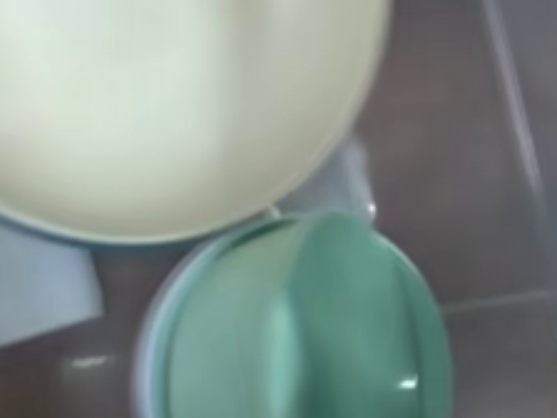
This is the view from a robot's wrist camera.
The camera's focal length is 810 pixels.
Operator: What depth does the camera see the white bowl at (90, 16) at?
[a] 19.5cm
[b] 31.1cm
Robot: [b] 31.1cm
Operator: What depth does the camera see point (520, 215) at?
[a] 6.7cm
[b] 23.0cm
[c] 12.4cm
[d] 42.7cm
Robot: [d] 42.7cm
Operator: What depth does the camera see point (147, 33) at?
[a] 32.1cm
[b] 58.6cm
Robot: [a] 32.1cm
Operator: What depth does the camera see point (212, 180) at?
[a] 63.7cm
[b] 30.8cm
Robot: [b] 30.8cm
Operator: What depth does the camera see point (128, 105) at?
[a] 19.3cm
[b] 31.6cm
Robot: [b] 31.6cm
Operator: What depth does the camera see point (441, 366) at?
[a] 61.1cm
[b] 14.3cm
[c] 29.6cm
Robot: [c] 29.6cm
